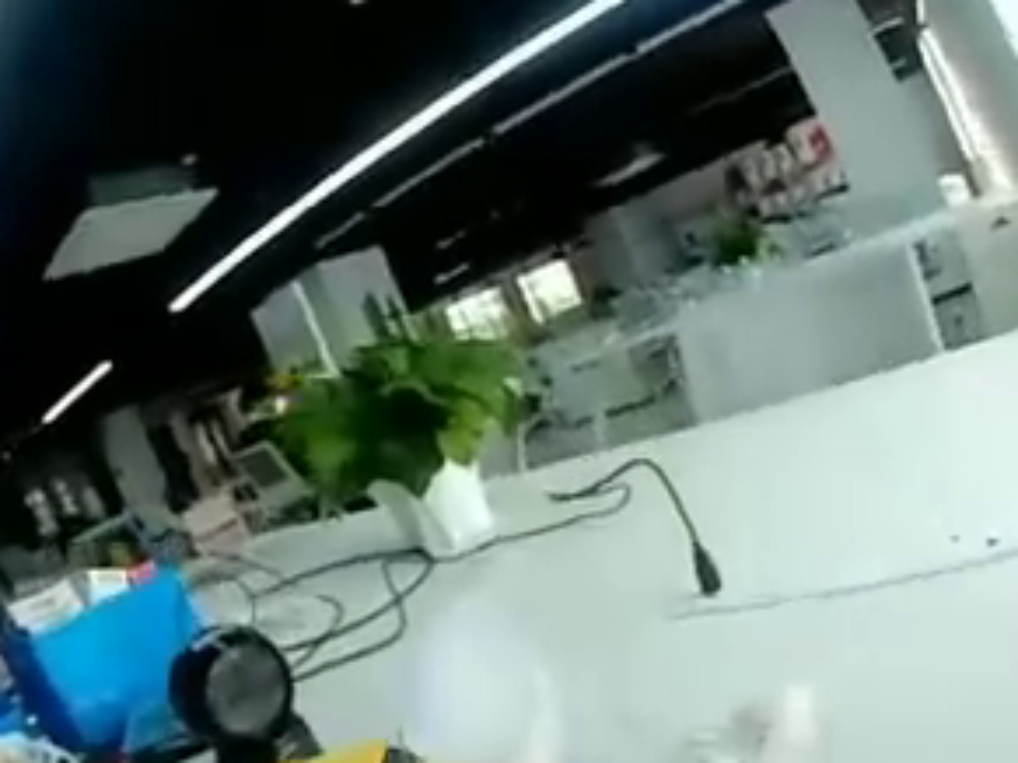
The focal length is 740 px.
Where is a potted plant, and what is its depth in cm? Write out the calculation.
Position in the image: (400, 425)
Edges: (289, 405), (475, 452)
Span in pixels = √((475 - 289)² + (452 - 405)²) = 192 px
True span ≈ 27.4 cm
Depth = focal length · true span / span in pixels = 740 · 27.4 / 192 = 105.6 cm
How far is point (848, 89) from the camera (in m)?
4.277
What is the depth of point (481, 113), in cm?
465.8
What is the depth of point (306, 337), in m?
5.327
